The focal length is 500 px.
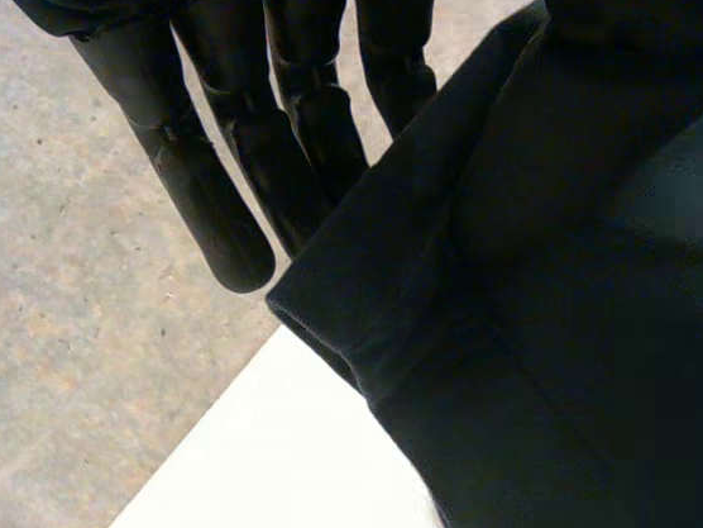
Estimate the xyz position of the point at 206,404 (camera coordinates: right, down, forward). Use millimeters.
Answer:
(-171, 167, 590)

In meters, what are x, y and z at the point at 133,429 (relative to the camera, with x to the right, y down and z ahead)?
(-0.245, 0.187, 0.561)

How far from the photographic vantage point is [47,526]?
533mm

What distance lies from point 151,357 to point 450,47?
0.562 metres

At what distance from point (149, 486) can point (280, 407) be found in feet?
0.724

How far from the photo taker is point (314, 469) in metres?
0.340

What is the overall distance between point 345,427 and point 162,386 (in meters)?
0.308

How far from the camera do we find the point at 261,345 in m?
0.613

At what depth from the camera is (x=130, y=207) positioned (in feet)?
1.802

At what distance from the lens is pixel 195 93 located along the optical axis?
1.860 feet

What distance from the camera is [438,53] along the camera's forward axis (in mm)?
688

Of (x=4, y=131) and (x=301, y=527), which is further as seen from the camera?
(x=4, y=131)

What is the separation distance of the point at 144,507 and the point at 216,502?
0.533 ft

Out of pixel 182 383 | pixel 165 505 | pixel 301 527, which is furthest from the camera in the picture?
pixel 182 383

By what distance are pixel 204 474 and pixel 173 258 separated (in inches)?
9.29

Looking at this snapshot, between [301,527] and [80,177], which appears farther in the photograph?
[80,177]

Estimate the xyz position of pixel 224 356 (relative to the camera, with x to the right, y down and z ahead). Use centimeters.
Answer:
(-15.1, 11.1, 59.6)

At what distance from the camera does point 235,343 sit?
60.1cm

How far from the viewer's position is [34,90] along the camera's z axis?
51.1 cm

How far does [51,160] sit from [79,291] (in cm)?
13.7

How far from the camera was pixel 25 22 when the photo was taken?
19.90 inches

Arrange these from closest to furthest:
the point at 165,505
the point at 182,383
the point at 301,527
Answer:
the point at 301,527, the point at 165,505, the point at 182,383
